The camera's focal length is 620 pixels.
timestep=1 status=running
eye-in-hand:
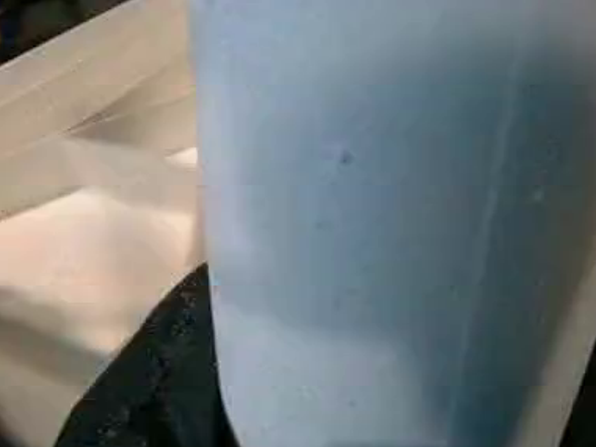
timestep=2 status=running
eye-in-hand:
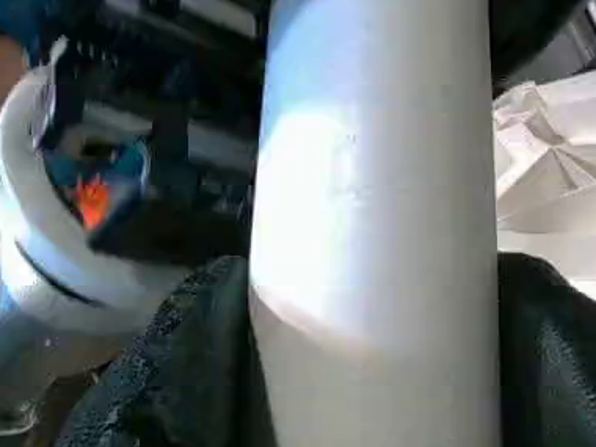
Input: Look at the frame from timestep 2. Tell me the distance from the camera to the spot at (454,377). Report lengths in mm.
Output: 83 millimetres or so.
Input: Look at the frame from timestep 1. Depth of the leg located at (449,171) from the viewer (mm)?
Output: The camera is 48 millimetres from the leg located at (449,171).
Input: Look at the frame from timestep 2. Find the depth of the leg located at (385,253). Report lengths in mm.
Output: Maybe 86 millimetres.
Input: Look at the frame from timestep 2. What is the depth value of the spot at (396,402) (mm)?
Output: It's roughly 81 millimetres from the lens.
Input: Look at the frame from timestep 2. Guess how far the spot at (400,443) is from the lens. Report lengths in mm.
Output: Roughly 80 millimetres from the viewpoint.
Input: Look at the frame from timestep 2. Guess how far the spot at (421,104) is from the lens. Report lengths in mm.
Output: Roughly 93 millimetres from the viewpoint.
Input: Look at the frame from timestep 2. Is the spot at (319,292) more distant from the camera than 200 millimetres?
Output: no
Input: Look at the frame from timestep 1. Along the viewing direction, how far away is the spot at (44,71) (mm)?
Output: That's 460 millimetres.
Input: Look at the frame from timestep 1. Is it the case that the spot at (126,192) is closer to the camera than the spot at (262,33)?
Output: no
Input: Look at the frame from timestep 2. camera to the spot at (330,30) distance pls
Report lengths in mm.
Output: About 100 millimetres.
